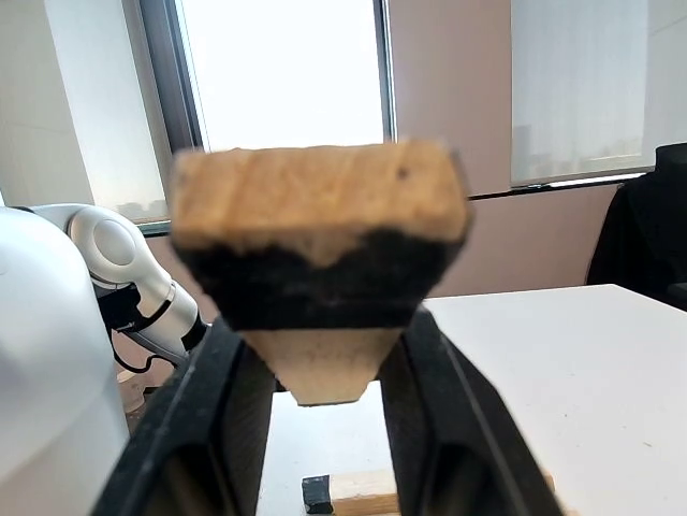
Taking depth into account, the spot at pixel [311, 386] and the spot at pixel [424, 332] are 0.033 m apart.
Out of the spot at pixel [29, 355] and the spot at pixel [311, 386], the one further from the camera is the spot at pixel [29, 355].
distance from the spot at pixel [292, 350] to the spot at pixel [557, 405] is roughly 0.483 m
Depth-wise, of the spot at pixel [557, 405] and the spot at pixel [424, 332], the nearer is the spot at pixel [424, 332].
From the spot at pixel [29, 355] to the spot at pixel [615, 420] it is 0.550 m.
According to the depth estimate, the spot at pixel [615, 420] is 0.380 m from the camera.
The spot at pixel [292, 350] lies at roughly 0.062 m from the camera.
